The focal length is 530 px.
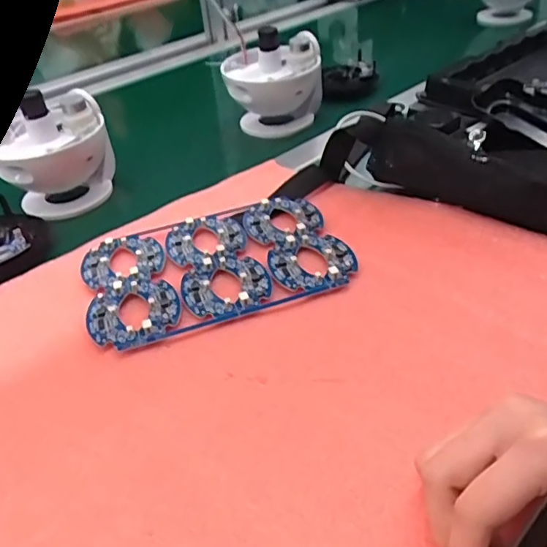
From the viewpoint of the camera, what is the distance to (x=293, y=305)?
0.385m

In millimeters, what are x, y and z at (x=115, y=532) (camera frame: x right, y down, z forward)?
(-79, 130, 268)

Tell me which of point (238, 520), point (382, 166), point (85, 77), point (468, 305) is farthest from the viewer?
point (85, 77)

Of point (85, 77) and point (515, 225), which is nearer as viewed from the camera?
point (515, 225)

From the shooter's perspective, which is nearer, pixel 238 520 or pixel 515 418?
pixel 515 418

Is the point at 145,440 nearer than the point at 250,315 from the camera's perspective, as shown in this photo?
Yes

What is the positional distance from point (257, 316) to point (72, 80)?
3.339 ft

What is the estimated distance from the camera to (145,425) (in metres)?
0.316

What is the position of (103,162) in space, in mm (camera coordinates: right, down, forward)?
(-184, -120, 578)

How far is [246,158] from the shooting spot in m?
1.175

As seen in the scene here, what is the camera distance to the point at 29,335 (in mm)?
385

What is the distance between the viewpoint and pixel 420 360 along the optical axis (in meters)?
0.338

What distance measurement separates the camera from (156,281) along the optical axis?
1.365 feet

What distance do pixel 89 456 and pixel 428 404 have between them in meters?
0.198

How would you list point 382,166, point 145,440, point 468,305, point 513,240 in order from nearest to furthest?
point 145,440, point 468,305, point 513,240, point 382,166

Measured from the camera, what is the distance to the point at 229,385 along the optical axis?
336 mm

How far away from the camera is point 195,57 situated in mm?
1050

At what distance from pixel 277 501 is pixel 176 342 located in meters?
0.133

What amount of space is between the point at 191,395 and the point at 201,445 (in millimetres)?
37

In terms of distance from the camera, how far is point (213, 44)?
1.036 m

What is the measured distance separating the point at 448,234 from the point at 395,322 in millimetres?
113

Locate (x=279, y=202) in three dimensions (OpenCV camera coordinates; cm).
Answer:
(0.6, -6.5, 48.5)

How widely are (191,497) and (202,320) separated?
129 millimetres
